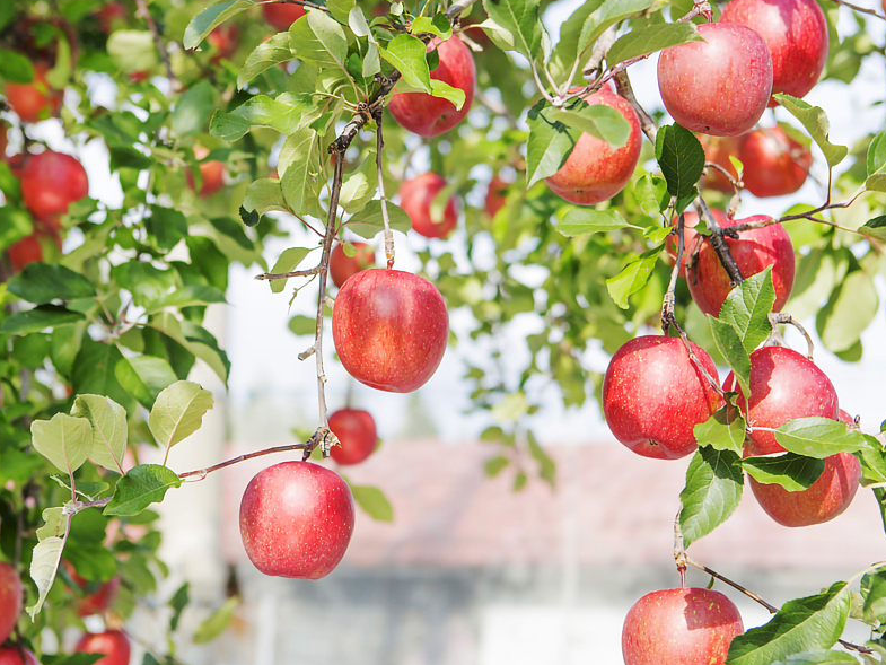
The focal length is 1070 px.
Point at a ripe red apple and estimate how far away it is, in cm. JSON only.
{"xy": [391, 330], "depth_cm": 74.1}
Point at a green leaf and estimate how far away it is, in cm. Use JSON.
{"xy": [792, 631], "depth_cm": 65.0}
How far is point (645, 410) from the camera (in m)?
0.725
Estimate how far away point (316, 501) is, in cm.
72.0
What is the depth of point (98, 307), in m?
0.991
